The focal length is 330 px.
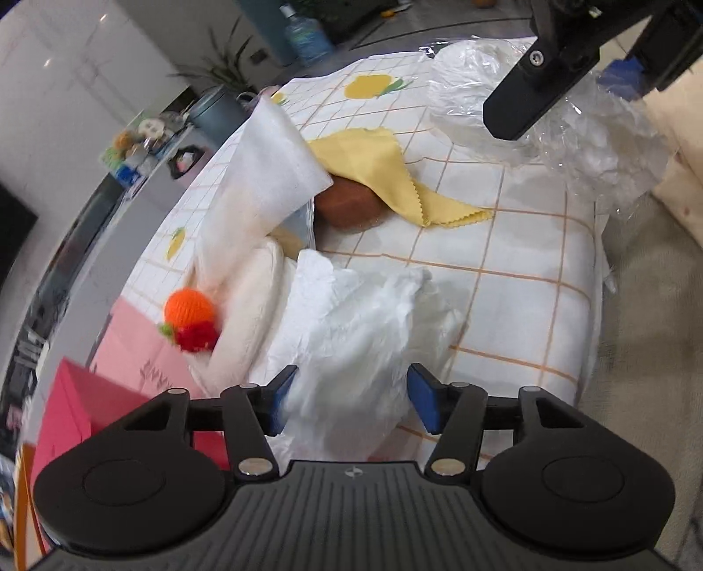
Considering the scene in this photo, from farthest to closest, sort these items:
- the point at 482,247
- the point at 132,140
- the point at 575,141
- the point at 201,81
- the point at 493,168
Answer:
the point at 201,81
the point at 132,140
the point at 493,168
the point at 482,247
the point at 575,141

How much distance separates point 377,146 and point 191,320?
167 millimetres

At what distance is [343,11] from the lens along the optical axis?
192.6cm

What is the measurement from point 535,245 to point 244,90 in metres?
2.011

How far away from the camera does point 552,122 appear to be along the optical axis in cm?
8.7

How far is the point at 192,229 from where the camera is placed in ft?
1.139

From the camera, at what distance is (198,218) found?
0.355m

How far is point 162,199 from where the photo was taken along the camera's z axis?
136.0 cm

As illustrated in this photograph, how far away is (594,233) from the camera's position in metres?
0.136

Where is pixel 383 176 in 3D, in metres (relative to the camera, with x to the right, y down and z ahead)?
(0.019, -0.071, 0.192)

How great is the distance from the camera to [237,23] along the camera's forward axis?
1584 mm

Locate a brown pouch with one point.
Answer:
(349, 204)

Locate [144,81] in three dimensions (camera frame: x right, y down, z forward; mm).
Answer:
(-1171, -1190, 1276)

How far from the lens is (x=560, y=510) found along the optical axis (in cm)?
4.1

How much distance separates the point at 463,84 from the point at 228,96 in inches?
63.06

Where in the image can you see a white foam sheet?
(264, 176)

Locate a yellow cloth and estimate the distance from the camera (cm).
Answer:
(387, 167), 19.3 cm

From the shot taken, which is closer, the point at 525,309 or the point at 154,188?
the point at 525,309

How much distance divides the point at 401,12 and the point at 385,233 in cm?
310.6

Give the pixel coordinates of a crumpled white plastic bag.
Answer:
[352,325]

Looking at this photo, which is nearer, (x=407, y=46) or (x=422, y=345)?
(x=422, y=345)
